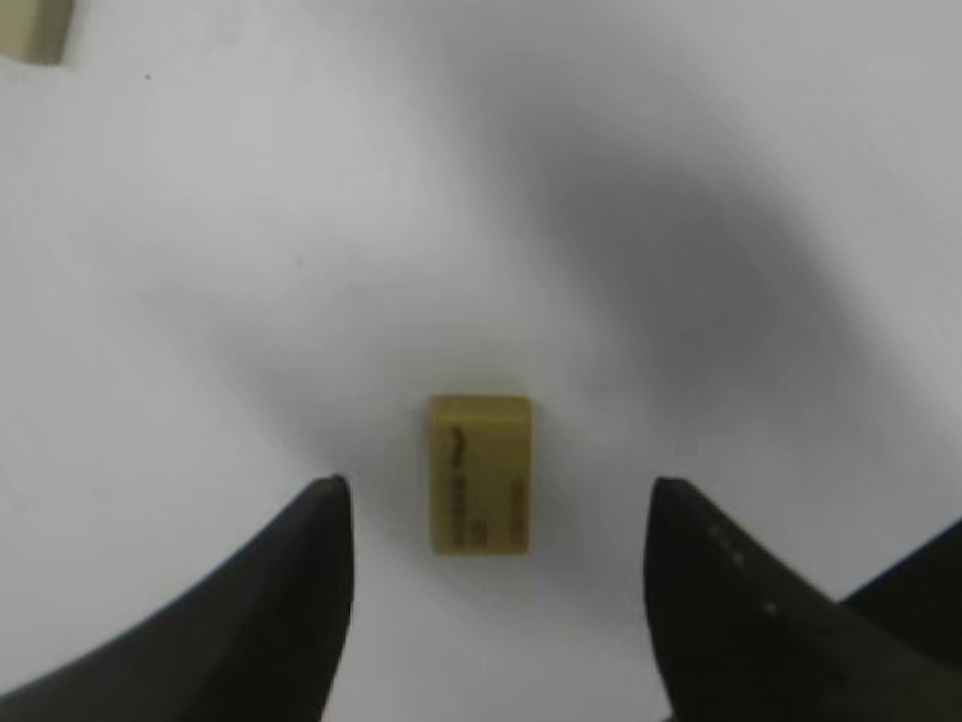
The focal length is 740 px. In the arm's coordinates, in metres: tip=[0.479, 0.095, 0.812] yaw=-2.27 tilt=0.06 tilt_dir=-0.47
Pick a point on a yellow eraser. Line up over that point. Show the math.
Yellow eraser: pixel (483, 476)
Spot straight below the gripper: (495, 446)
Offset right in the picture: about -0.003 m
Offset up in the picture: about -0.006 m
Picture right, in the arm's axes = (cos(yaw), sin(yaw)) = (cos(-2.27), sin(-2.27)) = (-0.644, -0.765)
Picture up, in the arm's axes = (-sin(yaw), cos(yaw)) = (0.765, -0.644)
Move = offset right * picture right + offset up * picture up = -0.003 * (-0.644, -0.765) + (-0.006) * (0.765, -0.644) = (-0.003, 0.006) m
Target = tip + move = (0.479, 0.095) + (-0.003, 0.006) = (0.476, 0.101) m
Length of the move = sqrt((-0.003)^2 + 0.006^2) = 0.007 m
Lined up before the move (within 0.02 m)? 0.007 < 0.02, so yes
